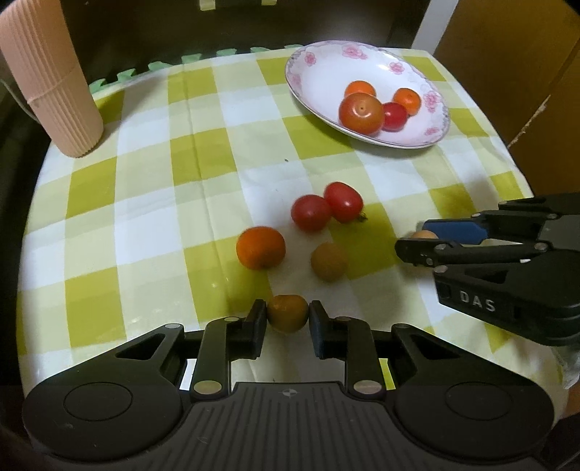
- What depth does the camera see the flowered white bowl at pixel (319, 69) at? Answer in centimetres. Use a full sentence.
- Along the camera's viewing axis, the flowered white bowl at pixel (319, 69) is 26.4 cm out.
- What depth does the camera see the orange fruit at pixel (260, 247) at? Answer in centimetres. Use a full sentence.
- Along the camera's viewing axis, the orange fruit at pixel (260, 247) is 17.0 cm out.
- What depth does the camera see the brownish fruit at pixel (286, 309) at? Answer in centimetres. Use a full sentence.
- Along the camera's viewing axis, the brownish fruit at pixel (286, 309) is 14.0 cm out.
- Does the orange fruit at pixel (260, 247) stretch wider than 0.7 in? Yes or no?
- yes
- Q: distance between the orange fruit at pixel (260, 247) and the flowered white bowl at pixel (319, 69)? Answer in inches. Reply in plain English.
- Straight-line distance, the orange fruit at pixel (260, 247) to the flowered white bowl at pixel (319, 69): 9.0 in.
